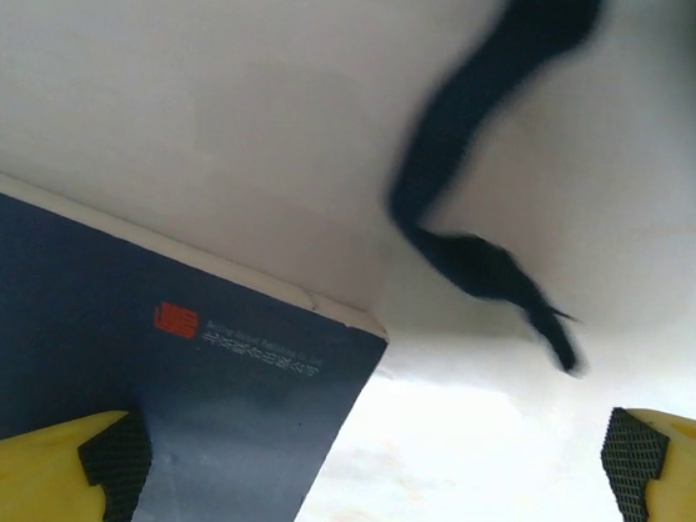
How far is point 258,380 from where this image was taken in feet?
0.32

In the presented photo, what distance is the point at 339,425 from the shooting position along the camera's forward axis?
10.4cm

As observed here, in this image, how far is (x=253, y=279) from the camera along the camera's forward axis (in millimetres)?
94

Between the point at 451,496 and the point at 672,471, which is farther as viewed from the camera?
the point at 451,496

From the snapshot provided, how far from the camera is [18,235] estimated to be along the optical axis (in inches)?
3.36

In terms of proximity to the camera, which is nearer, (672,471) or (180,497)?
(672,471)

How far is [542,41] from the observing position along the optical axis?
9.0 cm

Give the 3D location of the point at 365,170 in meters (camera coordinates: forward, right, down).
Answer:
(0.092, 0.003, -0.017)

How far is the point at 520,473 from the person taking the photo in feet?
0.38

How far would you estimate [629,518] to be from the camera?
86 millimetres

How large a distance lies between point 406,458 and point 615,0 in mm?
103

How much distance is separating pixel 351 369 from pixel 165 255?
0.137 ft

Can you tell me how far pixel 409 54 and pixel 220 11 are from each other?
0.109 feet

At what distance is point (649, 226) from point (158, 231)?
0.10 metres

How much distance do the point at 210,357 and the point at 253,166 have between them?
3.7 cm

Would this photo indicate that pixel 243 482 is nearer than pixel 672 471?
No

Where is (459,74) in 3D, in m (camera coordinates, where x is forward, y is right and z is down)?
(0.089, 0.021, -0.035)

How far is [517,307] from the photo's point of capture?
0.10m

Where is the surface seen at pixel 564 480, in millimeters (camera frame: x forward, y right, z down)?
(119, 53, 54)

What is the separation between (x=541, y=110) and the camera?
0.306ft
